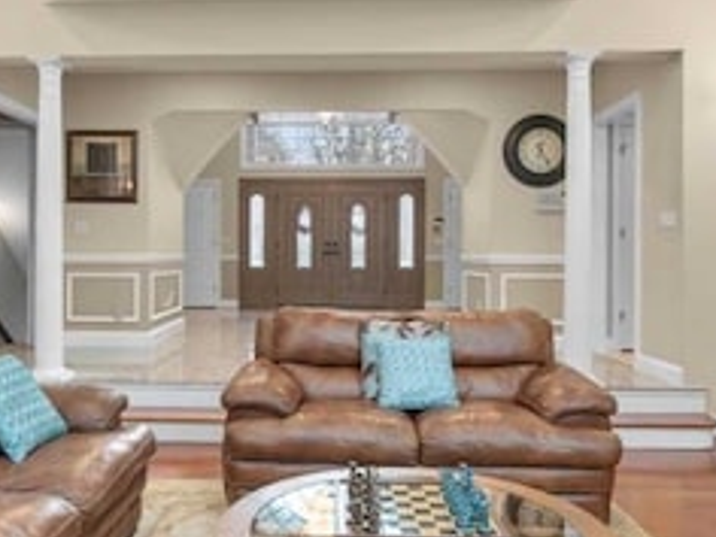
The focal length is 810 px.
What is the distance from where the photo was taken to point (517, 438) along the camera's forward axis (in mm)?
3616

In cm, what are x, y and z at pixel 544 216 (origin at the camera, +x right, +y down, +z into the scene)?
(172, -52, 753)

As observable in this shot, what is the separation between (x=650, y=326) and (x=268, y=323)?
2.97m

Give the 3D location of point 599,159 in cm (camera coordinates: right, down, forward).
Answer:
(202, -96, 682)

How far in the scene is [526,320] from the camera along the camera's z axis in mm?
4310

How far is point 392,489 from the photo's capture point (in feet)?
9.32

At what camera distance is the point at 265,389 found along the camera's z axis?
12.3 ft

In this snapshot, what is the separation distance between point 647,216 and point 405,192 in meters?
6.05

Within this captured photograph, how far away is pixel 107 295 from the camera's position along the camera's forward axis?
7.22 meters

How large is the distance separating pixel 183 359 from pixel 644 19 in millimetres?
4492

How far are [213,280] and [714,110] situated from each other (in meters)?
7.95

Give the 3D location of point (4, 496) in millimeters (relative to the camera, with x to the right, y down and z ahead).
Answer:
(-1097, 688, 2531)

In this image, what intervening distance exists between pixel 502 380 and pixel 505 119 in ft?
12.4

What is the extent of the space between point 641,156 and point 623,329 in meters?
1.63

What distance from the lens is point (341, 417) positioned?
146 inches

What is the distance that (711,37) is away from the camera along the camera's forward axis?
510 centimetres

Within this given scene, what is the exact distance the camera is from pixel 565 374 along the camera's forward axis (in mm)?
3984

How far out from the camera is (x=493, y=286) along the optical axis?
7.56 m
